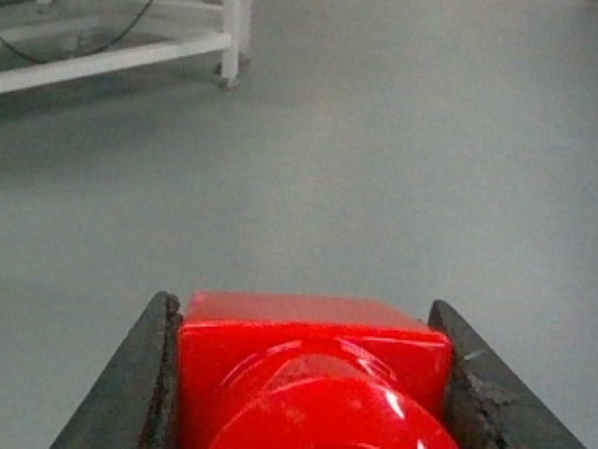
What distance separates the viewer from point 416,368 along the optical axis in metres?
0.09

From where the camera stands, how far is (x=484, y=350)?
91 millimetres

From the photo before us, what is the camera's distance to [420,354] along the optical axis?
0.292 ft

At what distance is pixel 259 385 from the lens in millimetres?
80

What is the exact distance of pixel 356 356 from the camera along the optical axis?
0.09 m

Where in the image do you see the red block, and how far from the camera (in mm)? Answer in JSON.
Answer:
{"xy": [315, 448], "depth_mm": 68}

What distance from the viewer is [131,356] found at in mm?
84

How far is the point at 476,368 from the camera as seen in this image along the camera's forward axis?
0.287 feet
